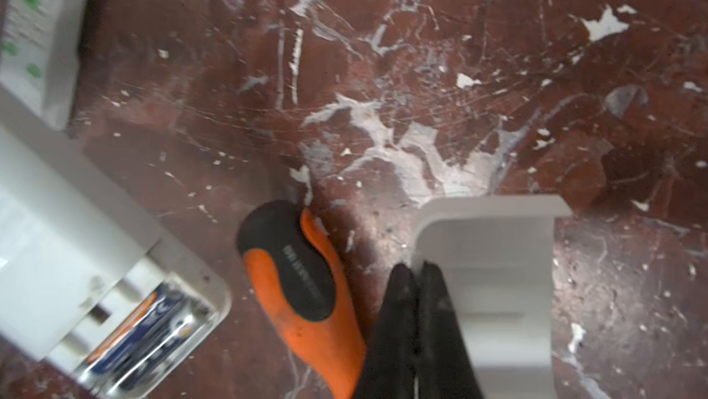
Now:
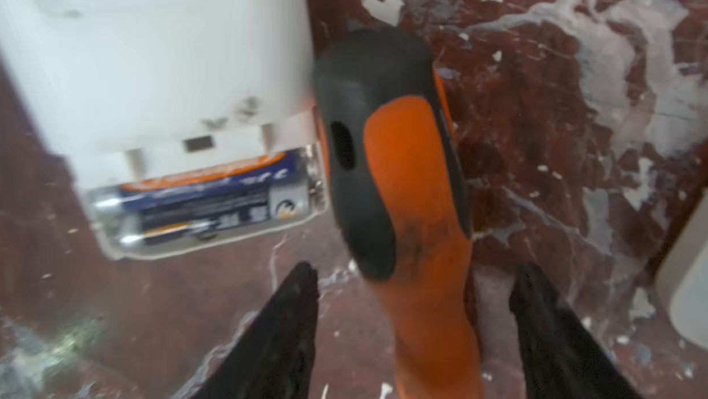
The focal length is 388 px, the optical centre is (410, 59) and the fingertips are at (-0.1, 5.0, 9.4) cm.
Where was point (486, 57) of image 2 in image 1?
[354, 186]
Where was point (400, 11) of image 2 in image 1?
[308, 173]
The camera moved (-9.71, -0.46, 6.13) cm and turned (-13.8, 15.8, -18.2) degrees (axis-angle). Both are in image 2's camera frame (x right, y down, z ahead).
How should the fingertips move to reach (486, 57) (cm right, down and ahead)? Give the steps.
In image 1: (354, 186)
Lens distortion: small
Without the rotation = (354, 186) rotated by (13.8, -15.8, 18.2) degrees = (219, 54)
Disparity in x = 219 − 486 = -267 px
Pixels from centre = 219 − 410 = -191 px
Depth = (focal length × move right − pixels from centre × move ahead) / disparity = (388 × (-9.71) − (-191) × 6.13) / (-267) = (-3767.48 − (-1170.83)) / (-267) = -2596.65 / (-267) = 9.7 cm
Right of the camera = (x − centre x) × depth / focal length = (486 − 410) × 9.7 / 388 = 1.9 cm
Down from the camera = (y − centre y) × depth / focal length = (57 − 59) × 9.7 / 388 = 0.0 cm
From the fingertips = (right, down, depth) − fingertips = (1.9, 0.0, 9.7) − (-0.1, 5.0, 9.4) = (2.0, -5.0, 0.3) cm
Between the fingers? no
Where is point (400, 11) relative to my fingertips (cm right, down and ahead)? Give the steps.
In image 1: (308, 173)
Lens distortion: small
Without the rotation = (308, 173) rotated by (13.8, -15.8, 18.2) degrees = (168, 27)
Disparity in x = 168 − 400 = -232 px
Pixels from centre = 168 − 410 = -242 px
Depth = (focal length × move right − pixels from centre × move ahead) / disparity = (388 × (-9.71) − (-242) × 6.13) / (-232) = (-3767.48 − (-1483.46)) / (-232) = -2284.02 / (-232) = 9.8 cm
Right of the camera = (x − centre x) × depth / focal length = (400 − 410) × 9.8 / 388 = -0.3 cm
Down from the camera = (y − centre y) × depth / focal length = (11 − 59) × 9.8 / 388 = -1.2 cm
From the fingertips = (right, down, depth) − fingertips = (-0.3, -1.2, 9.8) − (-0.1, 5.0, 9.4) = (-0.2, -6.2, 0.4) cm
Between the fingers? no
